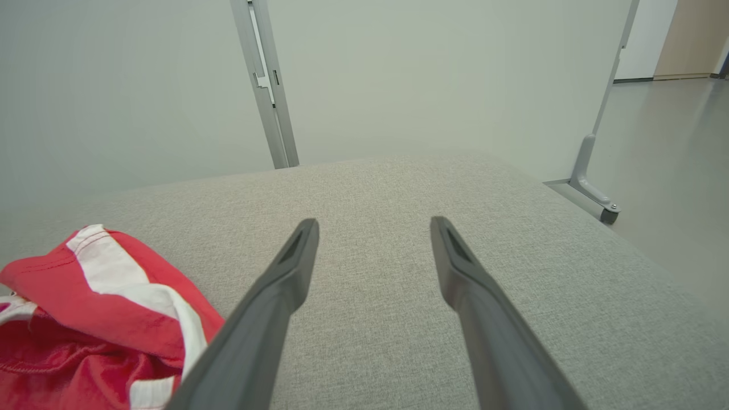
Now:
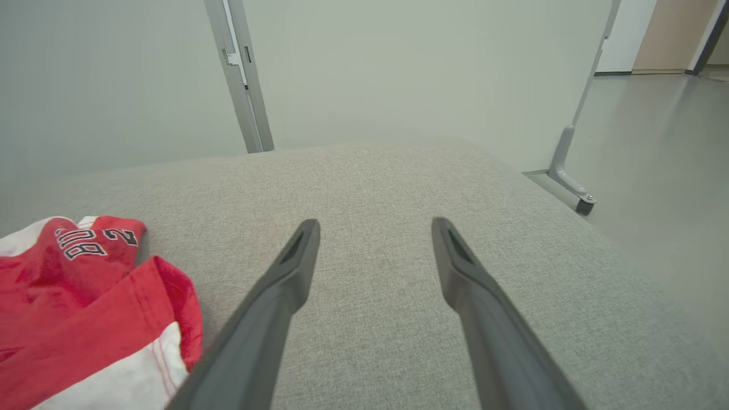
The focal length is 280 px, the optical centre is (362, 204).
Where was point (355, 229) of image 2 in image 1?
[384, 237]
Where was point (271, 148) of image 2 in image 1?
[296, 164]
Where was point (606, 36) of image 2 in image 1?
[623, 45]
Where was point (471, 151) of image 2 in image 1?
[491, 162]
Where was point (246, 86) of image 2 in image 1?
[273, 105]
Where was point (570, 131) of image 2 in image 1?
[591, 140]
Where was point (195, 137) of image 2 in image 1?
[226, 154]
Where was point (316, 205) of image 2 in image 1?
[347, 215]
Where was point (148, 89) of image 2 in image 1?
[185, 111]
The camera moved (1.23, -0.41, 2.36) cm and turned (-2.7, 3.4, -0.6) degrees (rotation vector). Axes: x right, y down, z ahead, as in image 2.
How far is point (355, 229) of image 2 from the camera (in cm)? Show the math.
Same point in image 1: (384, 237)
Lens distortion: small
With the camera's turn undone = (384, 237) rotated by (2.7, -3.4, 0.6) degrees = (367, 224)
Parallax in x = 367 − 355 = 12 px
Pixels from centre = 367 − 362 = 5 px
Depth = (focal length × move right − pixels from centre × move ahead) ÷ parallax = (280 × 1.23 − 5 × 2.36) ÷ 12 = (344.4 − 11.8) ÷ 12 = 332.6 ÷ 12 = 27.7 cm
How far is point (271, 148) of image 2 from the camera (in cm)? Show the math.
Same point in image 1: (296, 164)
Lens distortion: small
With the camera's turn undone = (296, 164) rotated by (2.7, -3.4, 0.6) degrees = (278, 149)
Parallax in x = 278 − 271 = 7 px, too small to triangulate
Depth ≈ 79.7 cm
